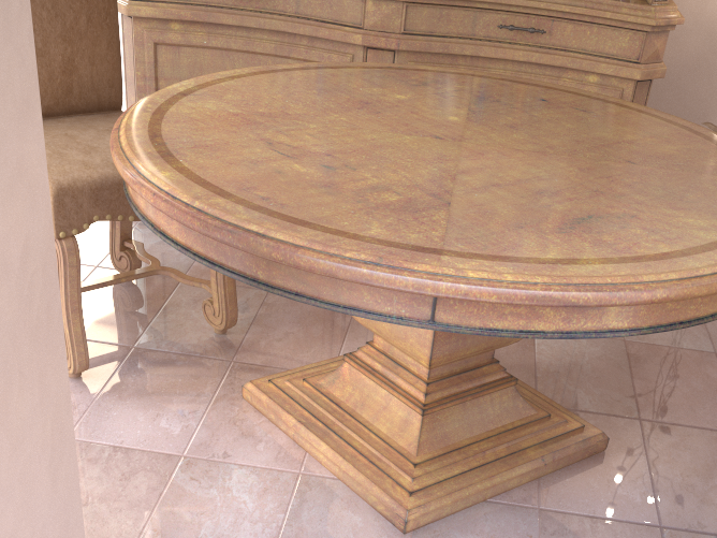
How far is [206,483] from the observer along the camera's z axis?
224cm

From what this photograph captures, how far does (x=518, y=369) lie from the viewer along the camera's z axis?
2.89 m

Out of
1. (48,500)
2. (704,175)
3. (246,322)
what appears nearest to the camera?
(48,500)

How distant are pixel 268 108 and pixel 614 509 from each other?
1241 millimetres

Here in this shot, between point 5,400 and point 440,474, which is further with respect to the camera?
point 440,474

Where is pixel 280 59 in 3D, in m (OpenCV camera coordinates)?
(-0.27, -0.70, 3.64)

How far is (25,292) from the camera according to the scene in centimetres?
138

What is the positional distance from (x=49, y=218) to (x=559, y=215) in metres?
0.93

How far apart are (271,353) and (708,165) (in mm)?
1279

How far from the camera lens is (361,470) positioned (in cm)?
224

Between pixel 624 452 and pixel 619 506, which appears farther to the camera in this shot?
pixel 624 452

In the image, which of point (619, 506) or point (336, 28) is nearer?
point (619, 506)

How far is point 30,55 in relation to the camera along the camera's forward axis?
1362 millimetres

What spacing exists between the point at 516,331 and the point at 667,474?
104cm

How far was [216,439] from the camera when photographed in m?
2.41

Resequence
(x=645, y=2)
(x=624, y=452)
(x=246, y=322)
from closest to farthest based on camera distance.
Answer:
(x=624, y=452)
(x=246, y=322)
(x=645, y=2)

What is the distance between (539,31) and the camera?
3.45 meters

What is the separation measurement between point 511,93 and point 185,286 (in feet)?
3.94

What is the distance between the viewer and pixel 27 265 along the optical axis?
1386 mm

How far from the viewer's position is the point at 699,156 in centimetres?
235

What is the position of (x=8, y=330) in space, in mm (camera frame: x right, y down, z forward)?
(-473, 83, 1335)

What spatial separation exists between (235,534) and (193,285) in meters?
1.05

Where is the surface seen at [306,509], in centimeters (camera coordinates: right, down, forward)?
(-12, 54, 218)
